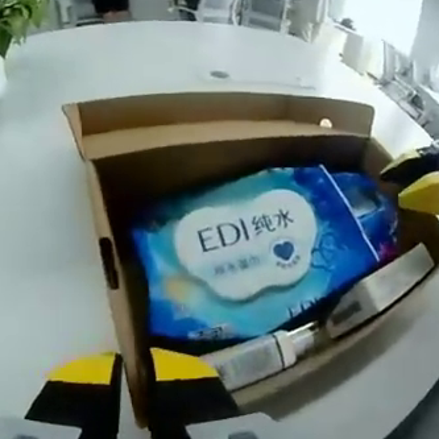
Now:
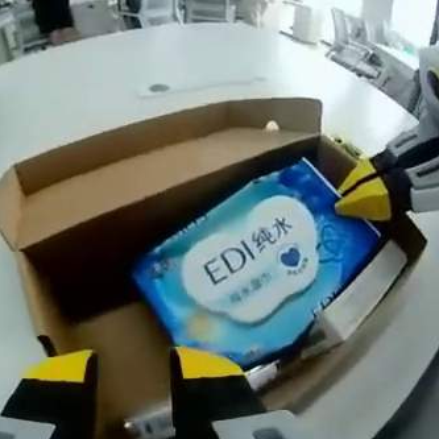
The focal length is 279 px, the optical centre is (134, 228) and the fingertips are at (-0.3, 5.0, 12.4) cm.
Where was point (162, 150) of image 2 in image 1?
[219, 123]
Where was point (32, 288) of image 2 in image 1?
[98, 193]
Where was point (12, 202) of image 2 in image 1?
[82, 129]
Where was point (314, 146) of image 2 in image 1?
[360, 149]
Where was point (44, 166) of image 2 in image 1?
[107, 111]
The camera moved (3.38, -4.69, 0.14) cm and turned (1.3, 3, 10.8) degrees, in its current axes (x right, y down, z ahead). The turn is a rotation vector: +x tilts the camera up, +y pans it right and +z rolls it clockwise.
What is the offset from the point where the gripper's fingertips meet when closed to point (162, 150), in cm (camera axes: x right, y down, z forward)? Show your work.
Same point in image 1: (219, 123)
Lens distortion: too large to triangulate
Depth by eye ≈ 31.9 cm
Right of the camera ≈ 3.4 cm
Down from the camera ≈ -9.2 cm
From the fingertips = (right, down, depth) − fingertips = (3.4, -9.2, 31.9) − (-0.3, 5.0, 12.4) = (3.7, -14.2, 19.5) cm
Would closing now pinch that exact spot? no
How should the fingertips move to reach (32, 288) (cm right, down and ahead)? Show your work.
Same point in image 1: (98, 193)
Lens distortion: small
Without the rotation = (98, 193) rotated by (-1.3, -3, -10.8) degrees = (78, 208)
Parallax in y = 208 − 288 = -80 px
Pixels from centre = 208 − 228 = -20 px
Depth = (focal length × move down − pixels from centre × move ahead) ÷ parallax = (279 × (-4.69) − (-20) × 0.14) ÷ (-80) = (-1308.51 − (-2.8)) ÷ (-80) = -1305.71 ÷ (-80) = 16.3 cm
Right of the camera ≈ -6.4 cm
Down from the camera ≈ 3.7 cm
From the fingertips = (right, down, depth) − fingertips = (-6.4, 3.7, 16.3) − (-0.3, 5.0, 12.4) = (-6.1, -1.3, 3.9) cm
Would closing now pinch that exact spot? no
